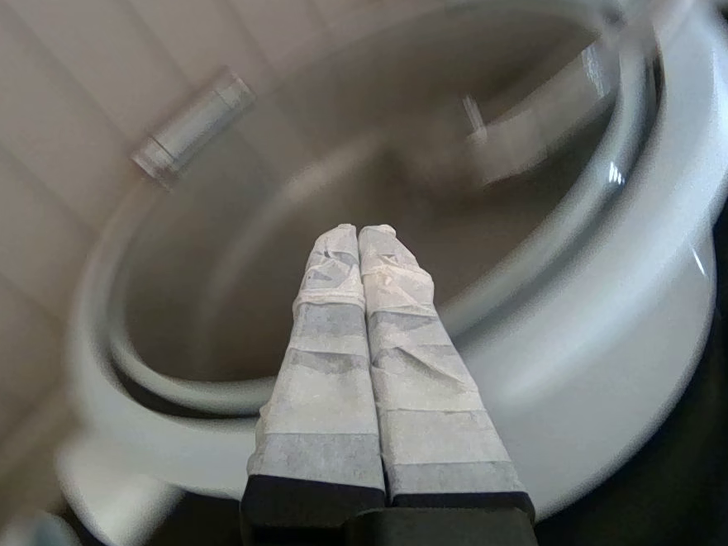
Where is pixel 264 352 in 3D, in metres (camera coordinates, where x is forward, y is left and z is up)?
(0.348, 0.067, -0.052)

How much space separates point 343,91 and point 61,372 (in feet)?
1.136

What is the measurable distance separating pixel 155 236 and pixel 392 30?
214 millimetres

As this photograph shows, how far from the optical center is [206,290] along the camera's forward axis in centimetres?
37.2

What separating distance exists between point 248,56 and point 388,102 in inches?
6.82

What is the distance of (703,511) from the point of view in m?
0.218

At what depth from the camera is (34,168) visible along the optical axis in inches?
16.02

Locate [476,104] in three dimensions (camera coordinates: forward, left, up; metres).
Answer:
(0.380, -0.077, 0.117)

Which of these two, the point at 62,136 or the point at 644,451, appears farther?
the point at 62,136

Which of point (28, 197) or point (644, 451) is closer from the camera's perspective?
point (644, 451)

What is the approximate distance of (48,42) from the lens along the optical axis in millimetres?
393

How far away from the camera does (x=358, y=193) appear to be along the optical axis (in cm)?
41.5

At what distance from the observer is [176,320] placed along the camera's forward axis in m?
0.335

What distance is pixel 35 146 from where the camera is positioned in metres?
0.404

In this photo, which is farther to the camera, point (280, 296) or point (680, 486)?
point (280, 296)

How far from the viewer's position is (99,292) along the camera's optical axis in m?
0.292

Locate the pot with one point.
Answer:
(609,344)

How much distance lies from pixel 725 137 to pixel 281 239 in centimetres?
29.4
